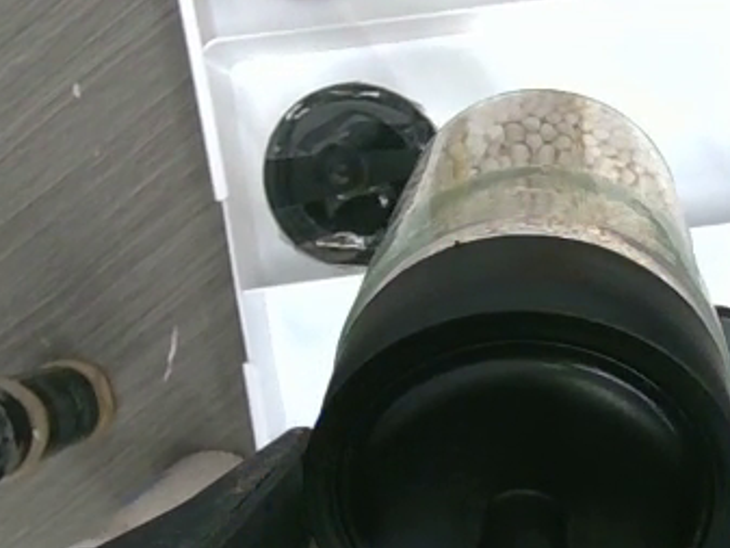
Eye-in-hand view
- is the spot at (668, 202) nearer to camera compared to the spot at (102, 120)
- Yes.
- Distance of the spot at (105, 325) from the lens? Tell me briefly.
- The spot at (105, 325) sits about 17.7 inches away.
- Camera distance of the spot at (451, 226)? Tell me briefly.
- Maybe 5.6 inches.
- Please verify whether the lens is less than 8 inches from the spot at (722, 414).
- Yes.
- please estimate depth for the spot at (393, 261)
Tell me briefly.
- 5.8 inches or so.
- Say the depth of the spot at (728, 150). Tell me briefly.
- It's 16.1 inches away.
